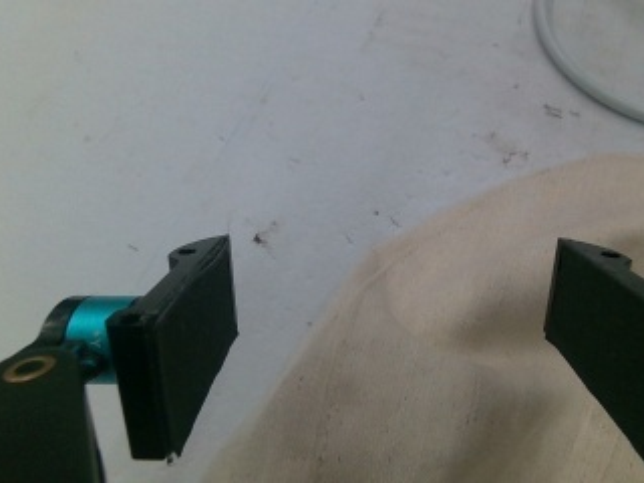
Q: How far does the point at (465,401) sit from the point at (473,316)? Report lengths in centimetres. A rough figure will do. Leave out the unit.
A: 3
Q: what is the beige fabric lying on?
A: a pale, scuffed surface
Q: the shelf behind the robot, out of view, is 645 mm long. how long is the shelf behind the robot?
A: 645 mm
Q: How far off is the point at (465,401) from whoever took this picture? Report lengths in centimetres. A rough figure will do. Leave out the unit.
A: 15
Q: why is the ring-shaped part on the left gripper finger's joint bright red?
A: it's not red, it's teal
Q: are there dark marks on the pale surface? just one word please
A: yes
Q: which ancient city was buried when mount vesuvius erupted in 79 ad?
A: pompeii was buried by the eruption, along with nearby herculaneum.
